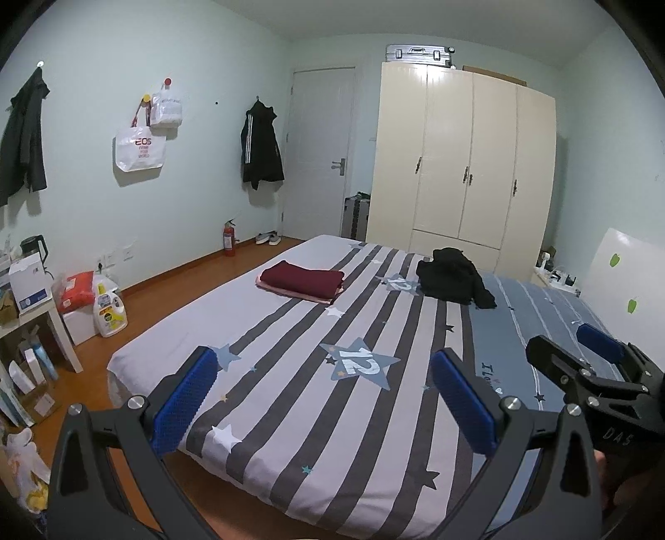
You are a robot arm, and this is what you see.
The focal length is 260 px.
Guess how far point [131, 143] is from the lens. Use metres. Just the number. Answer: 1.20
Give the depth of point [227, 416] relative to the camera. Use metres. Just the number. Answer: 0.45
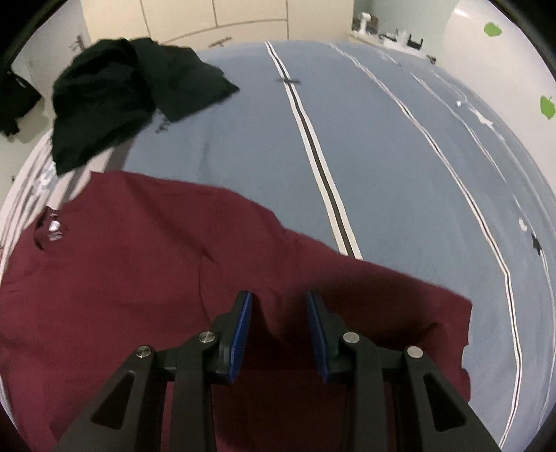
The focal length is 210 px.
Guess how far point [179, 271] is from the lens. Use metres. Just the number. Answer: 0.14
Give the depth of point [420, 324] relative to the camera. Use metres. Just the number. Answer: 0.11
